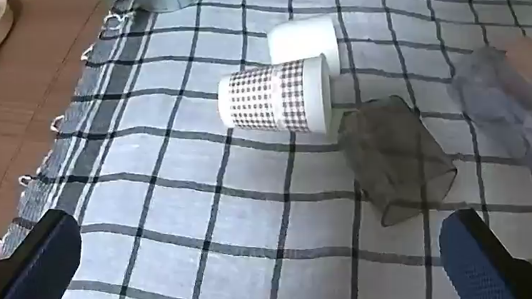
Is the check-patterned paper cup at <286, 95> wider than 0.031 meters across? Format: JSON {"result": true}
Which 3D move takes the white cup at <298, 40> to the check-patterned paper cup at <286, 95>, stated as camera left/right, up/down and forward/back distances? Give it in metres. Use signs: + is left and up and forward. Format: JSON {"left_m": 0.014, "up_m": -0.051, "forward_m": -0.048}
